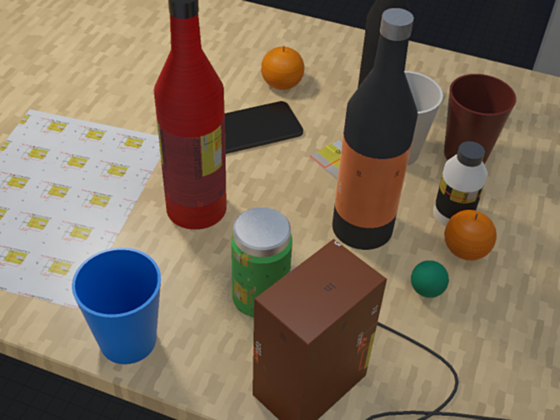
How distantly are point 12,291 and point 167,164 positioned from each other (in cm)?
22.5

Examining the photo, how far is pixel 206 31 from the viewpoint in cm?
123.8

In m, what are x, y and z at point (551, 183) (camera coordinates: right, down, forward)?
(0.359, -0.035, 1.026)

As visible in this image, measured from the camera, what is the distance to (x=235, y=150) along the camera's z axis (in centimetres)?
104.2

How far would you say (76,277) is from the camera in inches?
30.01

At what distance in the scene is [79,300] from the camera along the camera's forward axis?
0.743 m

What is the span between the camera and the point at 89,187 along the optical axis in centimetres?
99.1

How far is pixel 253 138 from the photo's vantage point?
1054 mm

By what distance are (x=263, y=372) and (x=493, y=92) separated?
0.508 metres

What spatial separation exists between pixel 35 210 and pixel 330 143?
0.397 m

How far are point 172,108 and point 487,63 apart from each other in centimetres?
59.7

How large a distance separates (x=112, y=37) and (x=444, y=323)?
0.695 m

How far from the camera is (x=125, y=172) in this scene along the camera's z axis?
3.319ft

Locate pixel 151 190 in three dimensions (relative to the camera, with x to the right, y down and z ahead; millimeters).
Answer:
(-165, -25, 992)

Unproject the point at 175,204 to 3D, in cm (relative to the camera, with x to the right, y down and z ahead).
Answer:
(-12.5, -0.6, 92.5)

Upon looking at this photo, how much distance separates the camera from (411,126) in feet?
2.655

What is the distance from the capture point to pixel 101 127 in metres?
1.070

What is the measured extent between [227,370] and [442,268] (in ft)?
0.863
